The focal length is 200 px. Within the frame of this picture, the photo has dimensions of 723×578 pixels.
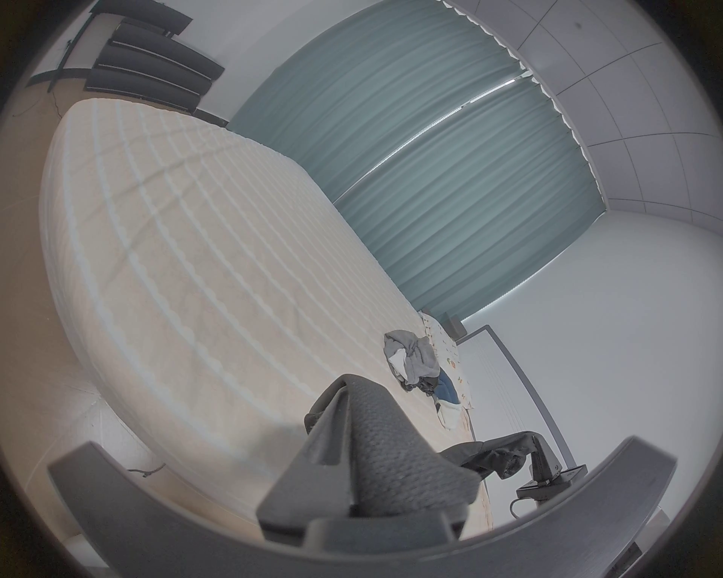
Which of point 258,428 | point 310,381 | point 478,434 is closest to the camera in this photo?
point 258,428

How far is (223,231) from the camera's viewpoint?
35.7 cm

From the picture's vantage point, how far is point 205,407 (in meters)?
0.174

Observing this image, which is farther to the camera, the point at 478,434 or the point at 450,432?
the point at 478,434

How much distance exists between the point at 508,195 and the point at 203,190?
82.18 inches

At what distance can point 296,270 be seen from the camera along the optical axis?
1.690ft

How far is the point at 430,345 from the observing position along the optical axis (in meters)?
0.706

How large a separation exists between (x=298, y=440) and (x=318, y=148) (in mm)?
2022

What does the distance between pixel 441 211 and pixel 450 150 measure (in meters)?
0.552

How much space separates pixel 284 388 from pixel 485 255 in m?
1.919

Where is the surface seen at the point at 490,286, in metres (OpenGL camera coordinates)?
(1.280, 0.020, -1.722)

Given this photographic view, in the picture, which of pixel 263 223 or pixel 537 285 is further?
pixel 537 285

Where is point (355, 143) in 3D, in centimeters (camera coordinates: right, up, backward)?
(-4.6, 128.7, -147.8)

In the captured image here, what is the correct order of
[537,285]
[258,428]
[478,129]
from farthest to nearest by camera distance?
[537,285] → [478,129] → [258,428]

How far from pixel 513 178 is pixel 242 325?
2154mm

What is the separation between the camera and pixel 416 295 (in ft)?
6.154

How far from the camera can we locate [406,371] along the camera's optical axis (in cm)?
60.4

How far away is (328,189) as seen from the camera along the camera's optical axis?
1.659 metres

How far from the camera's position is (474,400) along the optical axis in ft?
3.440

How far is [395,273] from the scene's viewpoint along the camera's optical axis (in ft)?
6.003

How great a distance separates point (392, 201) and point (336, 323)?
4.682ft

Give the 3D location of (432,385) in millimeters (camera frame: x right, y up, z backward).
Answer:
(300, -404, -735)

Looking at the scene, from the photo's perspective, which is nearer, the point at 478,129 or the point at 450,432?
the point at 450,432
